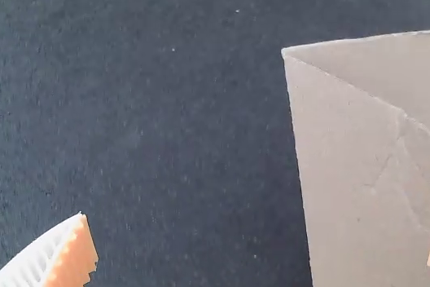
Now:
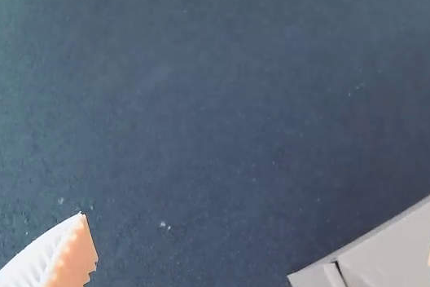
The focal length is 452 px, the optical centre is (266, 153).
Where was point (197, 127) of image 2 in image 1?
[179, 206]
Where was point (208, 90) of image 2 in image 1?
[191, 161]
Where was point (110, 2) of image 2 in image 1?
[79, 41]
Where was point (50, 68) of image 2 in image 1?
[11, 121]
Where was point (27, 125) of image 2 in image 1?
out of view
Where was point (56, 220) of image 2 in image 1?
out of view
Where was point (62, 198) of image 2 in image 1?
hidden
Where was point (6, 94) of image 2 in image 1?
out of view
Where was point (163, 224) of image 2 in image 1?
out of view
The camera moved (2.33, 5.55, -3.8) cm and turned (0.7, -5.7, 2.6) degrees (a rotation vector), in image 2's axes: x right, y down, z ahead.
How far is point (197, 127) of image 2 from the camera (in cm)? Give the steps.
Match in image 1: (179, 206)
Lens distortion: small
Corrected for the turn = (179, 206) rotated by (-0.7, 5.7, -2.6) degrees = (227, 214)
Parallax in y = 214 - 127 = 87 px
Pixels from centre = 214 - 153 = 61 px
Depth = (focal length · move down - pixels from centre · move ahead) / parallax = (452 · 5.55 - 61 · (-3.8)) / 87 = (2508.6 - (-231.8)) / 87 = 2740.4 / 87 = 31.5 cm
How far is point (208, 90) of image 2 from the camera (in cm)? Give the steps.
Match in image 1: (191, 161)
Lens distortion: small
Corrected for the turn = (191, 161) rotated by (-0.7, 5.7, -2.6) degrees = (237, 169)
Parallax in y = 169 - 90 = 79 px
Pixels from centre = 169 - 153 = 16 px
Depth = (focal length · move down - pixels from centre · move ahead) / parallax = (452 · 5.55 - 16 · (-3.8)) / 79 = (2508.6 - (-60.8)) / 79 = 2569.4 / 79 = 32.5 cm
